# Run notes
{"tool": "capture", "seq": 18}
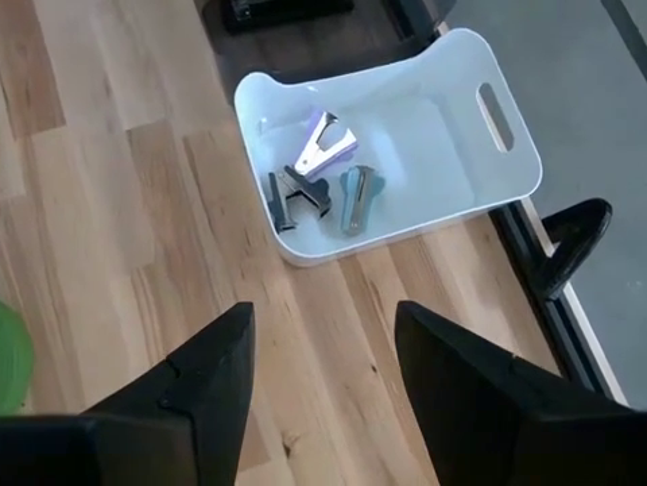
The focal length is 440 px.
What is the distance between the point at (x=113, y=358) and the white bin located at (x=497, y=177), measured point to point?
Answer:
About 13 inches.
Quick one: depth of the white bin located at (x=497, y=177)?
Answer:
About 14 inches.
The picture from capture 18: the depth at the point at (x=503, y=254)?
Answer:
About 15 inches.
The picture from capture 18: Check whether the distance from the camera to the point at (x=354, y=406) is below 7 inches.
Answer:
No.
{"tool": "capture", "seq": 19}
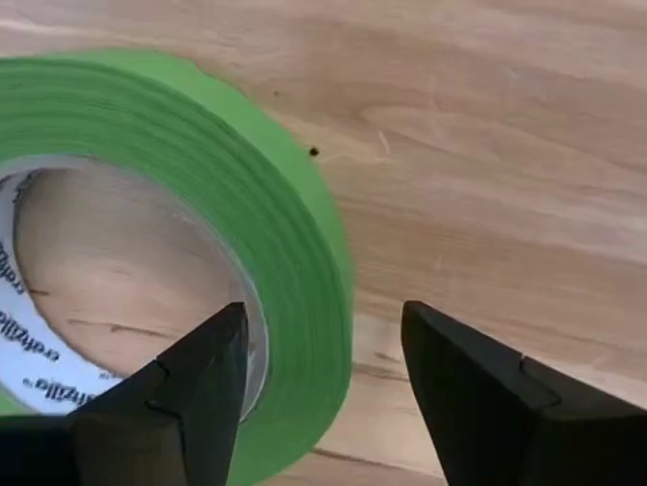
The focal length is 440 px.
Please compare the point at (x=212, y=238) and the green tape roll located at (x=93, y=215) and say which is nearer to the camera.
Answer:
The point at (x=212, y=238).
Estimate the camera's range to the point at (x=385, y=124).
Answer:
About 4 inches.
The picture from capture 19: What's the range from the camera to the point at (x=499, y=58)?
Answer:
About 4 inches.
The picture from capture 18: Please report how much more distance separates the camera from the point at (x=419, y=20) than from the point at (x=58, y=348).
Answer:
About 3 inches.
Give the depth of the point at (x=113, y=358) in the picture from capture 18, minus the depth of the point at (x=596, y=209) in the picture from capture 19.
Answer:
8 inches.
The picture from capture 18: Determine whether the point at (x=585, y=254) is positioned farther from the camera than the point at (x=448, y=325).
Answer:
Yes.
